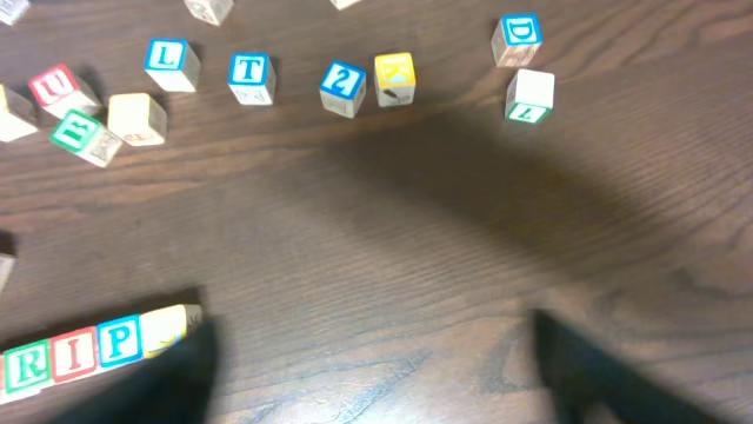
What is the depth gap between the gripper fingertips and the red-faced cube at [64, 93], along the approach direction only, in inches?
It's 9.4 inches.

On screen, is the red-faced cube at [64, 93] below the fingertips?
No.

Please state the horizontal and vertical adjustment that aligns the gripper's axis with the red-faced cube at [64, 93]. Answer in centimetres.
Go 24.8 centimetres left and 3.1 centimetres up.

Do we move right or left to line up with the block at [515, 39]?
That's right.

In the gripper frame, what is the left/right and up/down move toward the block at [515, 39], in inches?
Move 4.6 inches right and 2.7 inches up.

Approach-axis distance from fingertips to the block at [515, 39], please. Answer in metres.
About 0.277 metres.

